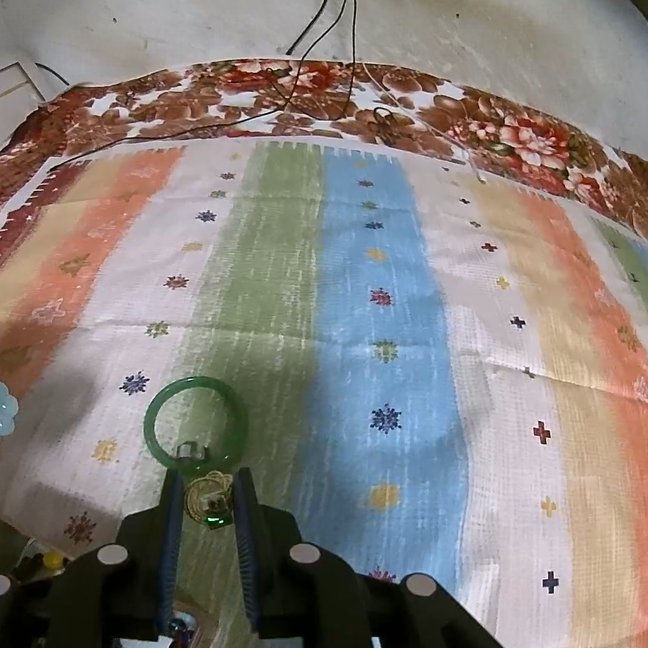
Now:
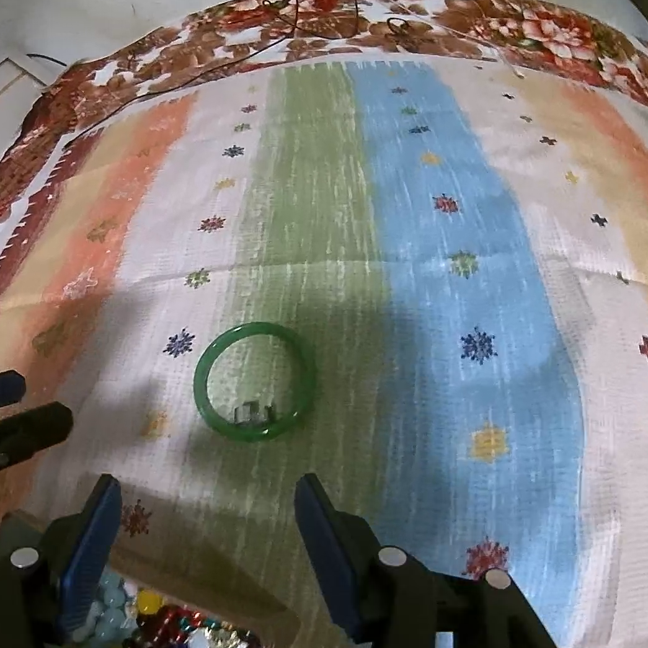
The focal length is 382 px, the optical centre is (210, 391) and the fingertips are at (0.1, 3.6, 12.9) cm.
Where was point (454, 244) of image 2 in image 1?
[381, 333]
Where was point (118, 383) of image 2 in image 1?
[73, 410]
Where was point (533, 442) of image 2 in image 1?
[422, 498]
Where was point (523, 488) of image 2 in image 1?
[410, 533]
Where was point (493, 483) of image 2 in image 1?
[385, 527]
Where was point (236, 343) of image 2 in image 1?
[184, 391]
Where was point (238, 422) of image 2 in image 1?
[179, 457]
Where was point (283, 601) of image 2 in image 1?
[205, 608]
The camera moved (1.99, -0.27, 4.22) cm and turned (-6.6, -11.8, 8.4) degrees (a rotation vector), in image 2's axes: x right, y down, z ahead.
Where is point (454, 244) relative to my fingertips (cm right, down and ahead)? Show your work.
In image 1: (381, 333)
Lens distortion: too large to triangulate
Depth by eye ≈ 20.4 cm
Right of the camera ≈ 16.4 cm
Down from the camera ≈ -9.8 cm
Offset = (right, down, depth) - fingertips = (16.4, -9.8, 20.4) - (0.1, 3.6, 12.9) = (16.3, -13.4, 7.5) cm
Between the fingers? no
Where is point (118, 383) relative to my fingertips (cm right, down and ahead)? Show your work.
In image 1: (73, 410)
Lens distortion: too large to triangulate
Depth by eye ≈ 26.4 cm
Right of the camera ≈ -6.5 cm
Down from the camera ≈ -0.5 cm
Offset = (right, down, depth) - fingertips = (-6.5, -0.5, 26.4) - (0.1, 3.6, 12.9) = (-6.6, -4.1, 13.5) cm
Between the fingers? no
